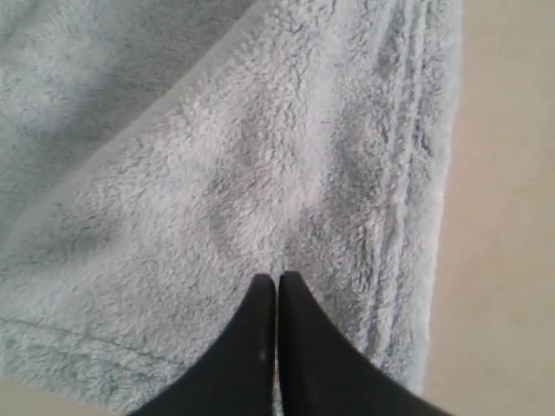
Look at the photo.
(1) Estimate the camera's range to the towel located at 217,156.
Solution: Approximately 16 cm
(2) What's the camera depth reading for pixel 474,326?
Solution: Approximately 15 cm
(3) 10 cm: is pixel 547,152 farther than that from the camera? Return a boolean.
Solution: True
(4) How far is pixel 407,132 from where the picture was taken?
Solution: Approximately 15 cm
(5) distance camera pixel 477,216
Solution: Approximately 15 cm
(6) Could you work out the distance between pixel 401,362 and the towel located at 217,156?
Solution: Approximately 10 cm
